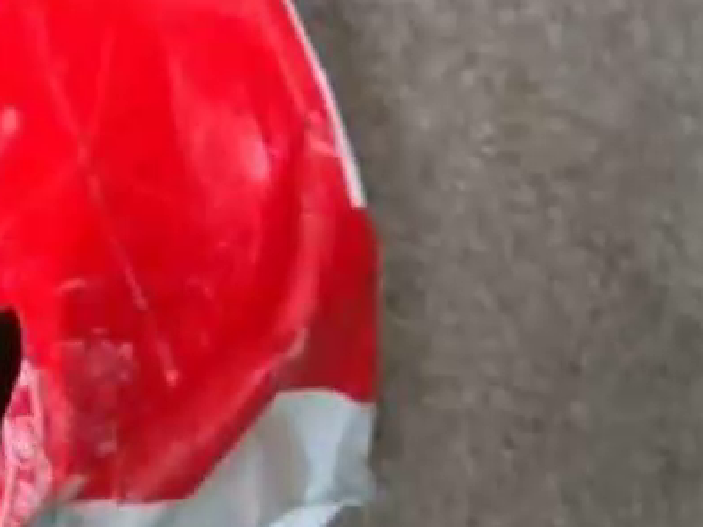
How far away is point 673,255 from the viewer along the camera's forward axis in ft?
0.51

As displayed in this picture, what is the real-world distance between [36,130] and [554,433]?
0.332 ft

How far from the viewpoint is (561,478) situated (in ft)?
0.53

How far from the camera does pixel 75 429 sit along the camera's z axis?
0.477 feet

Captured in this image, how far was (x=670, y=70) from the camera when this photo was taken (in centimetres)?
15.6

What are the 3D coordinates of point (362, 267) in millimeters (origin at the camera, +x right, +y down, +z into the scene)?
(2, 1, 139)

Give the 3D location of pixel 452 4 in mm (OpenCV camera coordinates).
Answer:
(18, -35, 163)

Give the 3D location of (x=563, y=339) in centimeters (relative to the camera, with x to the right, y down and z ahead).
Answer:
(3.9, 1.1, 16.1)

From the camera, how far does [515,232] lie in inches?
6.38

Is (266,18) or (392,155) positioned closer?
(266,18)

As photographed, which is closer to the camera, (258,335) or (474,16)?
(258,335)

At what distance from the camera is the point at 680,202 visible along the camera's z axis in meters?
0.16

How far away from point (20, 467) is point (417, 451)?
73mm

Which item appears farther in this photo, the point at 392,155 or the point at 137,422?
the point at 392,155

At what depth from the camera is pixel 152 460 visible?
14.2 centimetres

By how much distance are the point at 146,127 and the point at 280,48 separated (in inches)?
0.96

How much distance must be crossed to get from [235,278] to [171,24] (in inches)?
1.32

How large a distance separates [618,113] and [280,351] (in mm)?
69

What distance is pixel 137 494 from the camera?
0.469 feet

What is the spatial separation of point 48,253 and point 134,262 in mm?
16

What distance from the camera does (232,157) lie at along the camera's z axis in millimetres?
140
